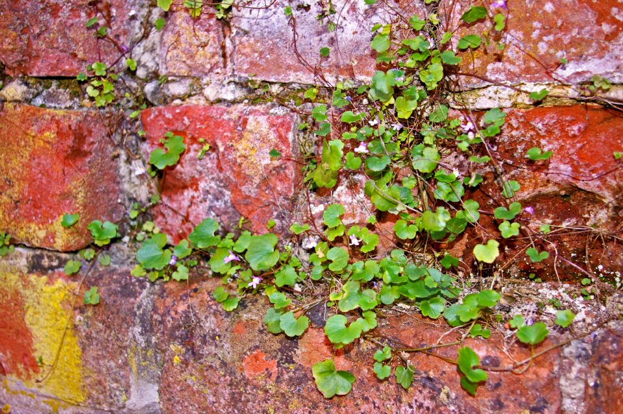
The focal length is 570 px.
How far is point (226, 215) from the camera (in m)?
0.422
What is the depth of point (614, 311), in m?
0.351
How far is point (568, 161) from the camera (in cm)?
36.3
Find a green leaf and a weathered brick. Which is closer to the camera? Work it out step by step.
Green leaf: at (331, 379), depth ≈ 36.6 cm
Weathered brick: at (224, 166), depth ≈ 41.6 cm
Depths: 36.6 < 41.6
Closer to the camera: green leaf
